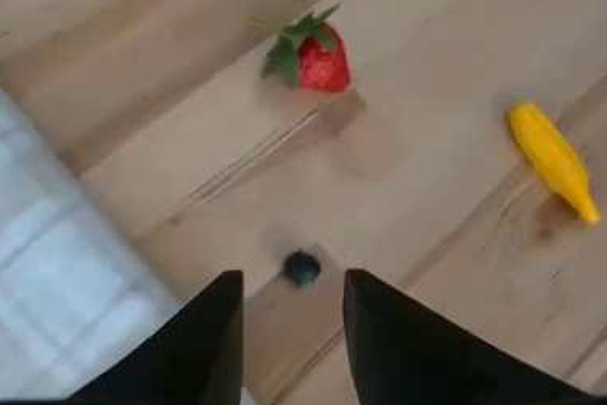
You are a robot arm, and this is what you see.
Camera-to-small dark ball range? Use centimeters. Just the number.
22.1

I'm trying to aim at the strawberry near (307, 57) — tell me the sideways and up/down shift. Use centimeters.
right: 1.3, then up: 3.5

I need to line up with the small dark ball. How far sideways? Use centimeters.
right: 1.1

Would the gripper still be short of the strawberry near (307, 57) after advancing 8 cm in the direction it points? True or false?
true

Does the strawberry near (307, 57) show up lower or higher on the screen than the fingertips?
higher

